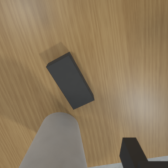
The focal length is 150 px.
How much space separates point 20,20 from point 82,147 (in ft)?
0.57

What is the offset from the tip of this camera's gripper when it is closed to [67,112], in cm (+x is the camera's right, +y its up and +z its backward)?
(-0.7, 0.1, -12.6)

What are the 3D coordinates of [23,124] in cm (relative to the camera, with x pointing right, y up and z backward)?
(-9.7, -6.4, -24.0)

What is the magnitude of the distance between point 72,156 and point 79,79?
0.09 meters

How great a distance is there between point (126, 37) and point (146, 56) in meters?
0.04

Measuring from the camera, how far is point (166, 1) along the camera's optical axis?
18.0 centimetres

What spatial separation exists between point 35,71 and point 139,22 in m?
0.14

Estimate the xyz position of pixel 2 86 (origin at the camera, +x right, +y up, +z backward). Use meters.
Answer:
(-0.116, -0.004, -0.213)

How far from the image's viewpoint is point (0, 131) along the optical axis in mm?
245

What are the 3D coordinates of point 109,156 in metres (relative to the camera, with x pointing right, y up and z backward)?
(0.045, -0.129, -0.277)

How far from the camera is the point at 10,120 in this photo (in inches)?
9.33

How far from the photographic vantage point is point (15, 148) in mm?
261

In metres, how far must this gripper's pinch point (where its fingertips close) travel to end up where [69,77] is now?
0.10

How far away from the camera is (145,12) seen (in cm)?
18.3

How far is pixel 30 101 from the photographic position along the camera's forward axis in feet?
0.74

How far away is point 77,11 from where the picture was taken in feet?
0.59

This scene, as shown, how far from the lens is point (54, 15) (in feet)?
0.59

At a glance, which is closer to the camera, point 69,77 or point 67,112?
point 69,77

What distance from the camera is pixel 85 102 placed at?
0.21 m

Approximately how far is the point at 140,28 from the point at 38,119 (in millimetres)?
194

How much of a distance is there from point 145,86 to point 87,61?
9.1 cm
